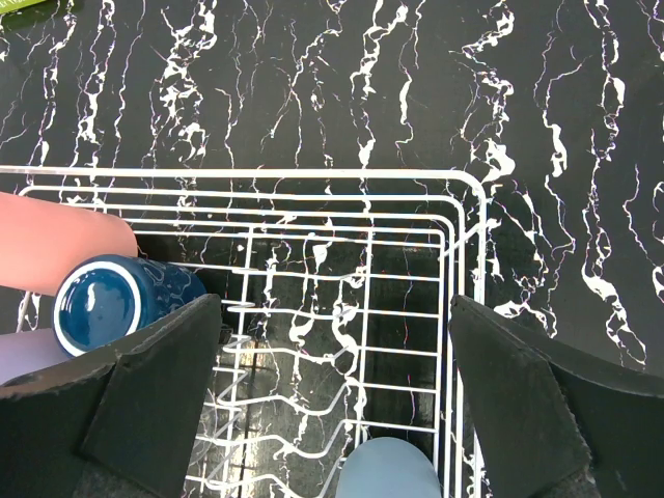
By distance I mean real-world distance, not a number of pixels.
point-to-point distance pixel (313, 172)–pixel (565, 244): 0.24 m.
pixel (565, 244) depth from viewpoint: 0.35 m.
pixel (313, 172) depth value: 0.40 m.
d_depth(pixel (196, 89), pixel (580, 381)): 0.37 m.
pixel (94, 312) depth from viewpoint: 0.29 m.
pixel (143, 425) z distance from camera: 0.09 m.
